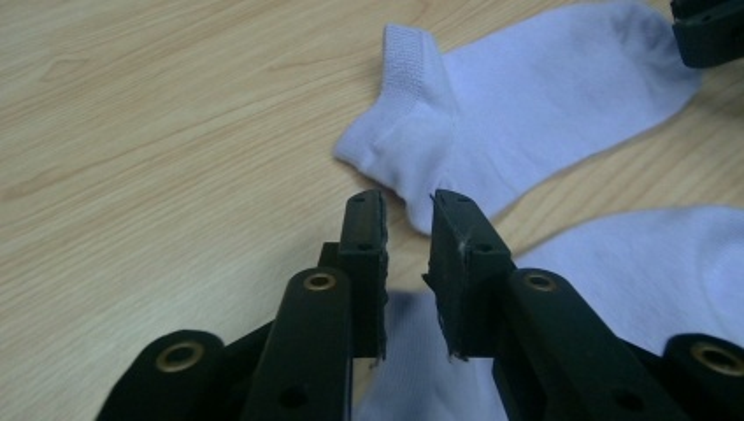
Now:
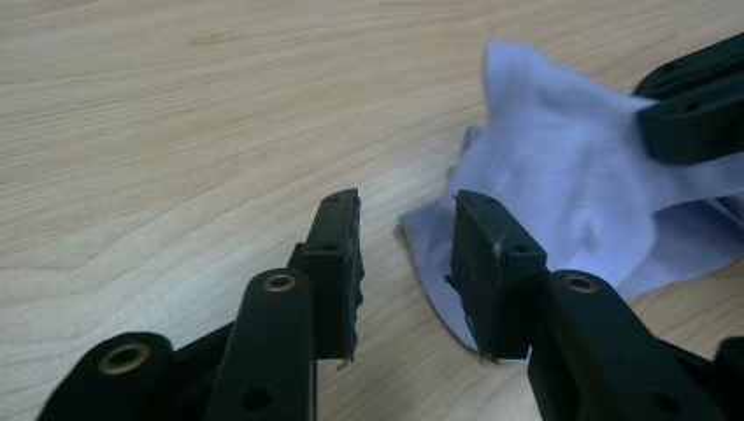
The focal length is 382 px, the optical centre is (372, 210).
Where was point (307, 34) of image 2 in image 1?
[171, 144]
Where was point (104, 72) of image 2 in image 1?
out of view
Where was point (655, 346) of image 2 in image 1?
on the gripper
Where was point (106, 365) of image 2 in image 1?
on the gripper
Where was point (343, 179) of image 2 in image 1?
hidden
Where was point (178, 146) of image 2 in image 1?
out of view
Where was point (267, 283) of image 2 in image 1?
on the gripper
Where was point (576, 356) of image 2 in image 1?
on the gripper
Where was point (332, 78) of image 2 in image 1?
[204, 213]
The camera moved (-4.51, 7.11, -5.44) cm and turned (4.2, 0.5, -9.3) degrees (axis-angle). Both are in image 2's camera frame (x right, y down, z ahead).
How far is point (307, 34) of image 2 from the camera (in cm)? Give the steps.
Match in image 1: (171, 144)
Lens distortion: small
With the camera's turn undone = (171, 144) rotated by (-4.2, -0.5, 9.3) degrees = (180, 141)
Disparity in x = 180 - 307 = -127 px
Pixels from centre = 180 - 372 = -192 px
Depth = (focal length * move right - pixels from centre * move ahead) / disparity = (382 * (-4.51) - (-192) * (-5.44)) / (-127) = (-1722.82 - 1044.48) / (-127) = -2767.3 / (-127) = 21.8 cm
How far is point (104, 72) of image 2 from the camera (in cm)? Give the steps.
Match in image 1: out of view, so can't triangulate
Depth ≈ 18.3 cm
